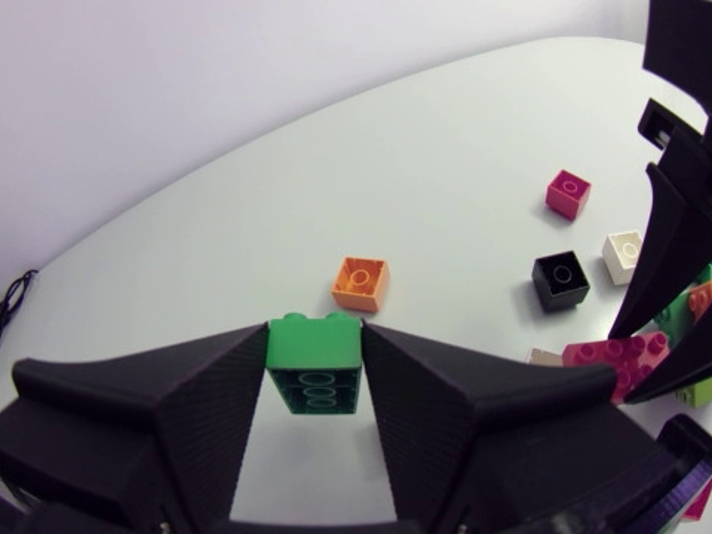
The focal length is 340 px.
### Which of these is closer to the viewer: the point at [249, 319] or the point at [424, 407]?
the point at [424, 407]

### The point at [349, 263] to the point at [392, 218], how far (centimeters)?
7.1 cm

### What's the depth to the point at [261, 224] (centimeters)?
33.4 cm

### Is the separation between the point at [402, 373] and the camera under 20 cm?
yes

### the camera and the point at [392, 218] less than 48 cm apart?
yes

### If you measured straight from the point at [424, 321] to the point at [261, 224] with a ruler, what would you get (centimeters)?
19.7 cm

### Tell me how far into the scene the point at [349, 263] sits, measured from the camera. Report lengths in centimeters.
24.6 cm

